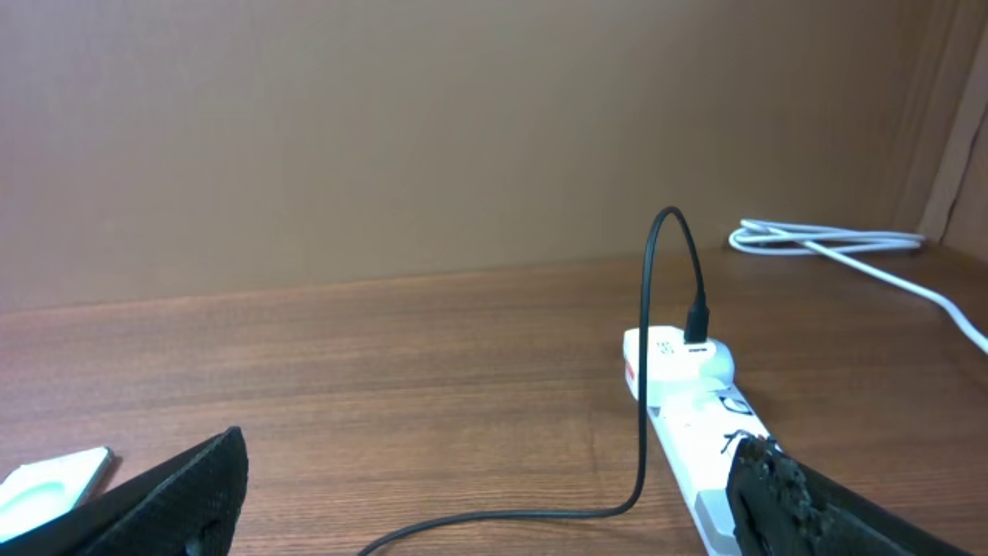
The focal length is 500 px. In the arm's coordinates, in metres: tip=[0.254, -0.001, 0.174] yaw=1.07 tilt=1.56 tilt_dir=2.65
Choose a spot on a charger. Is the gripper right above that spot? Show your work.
Charger: at (673, 365)
Where the gripper would land: below the image
Gap right in the image ≈ 0.110 m
Gap up in the image ≈ 0.209 m
Image right, in the arm's axes = (cos(yaw), sin(yaw)) = (cos(1.07), sin(1.07)) = (0.480, 0.877)
Image up, in the arm's axes = (-sin(yaw), cos(yaw)) = (-0.877, 0.480)
Move = gap right × image right + gap up × image up = 0.110 × (0.480, 0.877) + 0.209 × (-0.877, 0.480) = (-0.130, 0.197) m
Goal = tip + move = (0.254, -0.001) + (-0.130, 0.197) = (0.124, 0.196) m
Distance to move = √((-0.130)² + 0.197²) = 0.236 m
Lined up (within 0.02 m)? 0.236 ≥ 0.02, so no
